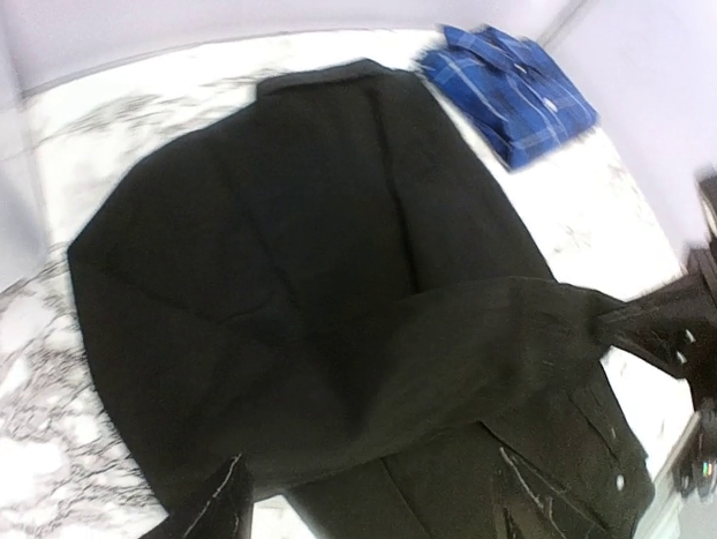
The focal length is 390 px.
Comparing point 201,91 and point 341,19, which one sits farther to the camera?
point 341,19

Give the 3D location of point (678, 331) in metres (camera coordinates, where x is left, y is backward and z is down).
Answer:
(-0.195, -0.180, 0.037)

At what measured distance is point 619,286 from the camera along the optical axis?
43.4cm

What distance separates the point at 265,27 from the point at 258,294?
0.339 m

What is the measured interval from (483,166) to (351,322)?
242 mm

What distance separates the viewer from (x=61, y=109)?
11.40 inches

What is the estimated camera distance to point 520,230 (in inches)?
15.58

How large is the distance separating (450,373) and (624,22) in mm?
715

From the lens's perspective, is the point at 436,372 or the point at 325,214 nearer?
the point at 436,372

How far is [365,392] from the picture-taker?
25.4cm

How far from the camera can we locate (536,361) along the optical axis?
0.226 meters

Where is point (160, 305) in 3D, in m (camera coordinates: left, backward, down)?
(0.145, -0.260, 0.026)

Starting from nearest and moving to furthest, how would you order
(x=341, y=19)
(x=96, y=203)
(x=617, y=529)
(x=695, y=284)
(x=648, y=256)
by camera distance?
(x=695, y=284), (x=96, y=203), (x=617, y=529), (x=341, y=19), (x=648, y=256)

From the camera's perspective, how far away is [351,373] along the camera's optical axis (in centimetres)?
26.3

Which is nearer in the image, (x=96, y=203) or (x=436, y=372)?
(x=436, y=372)

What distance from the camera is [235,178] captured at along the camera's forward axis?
0.314m

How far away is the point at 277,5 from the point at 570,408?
21.57 inches

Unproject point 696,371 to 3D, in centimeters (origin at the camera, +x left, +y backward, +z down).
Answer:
(-21.6, -17.7, 6.4)

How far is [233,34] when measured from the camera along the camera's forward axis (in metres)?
0.390

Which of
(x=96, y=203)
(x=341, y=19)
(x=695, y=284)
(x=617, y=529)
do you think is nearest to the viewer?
(x=695, y=284)

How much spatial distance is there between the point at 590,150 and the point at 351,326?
505 mm

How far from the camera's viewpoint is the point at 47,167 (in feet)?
0.879

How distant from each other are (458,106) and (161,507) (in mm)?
501
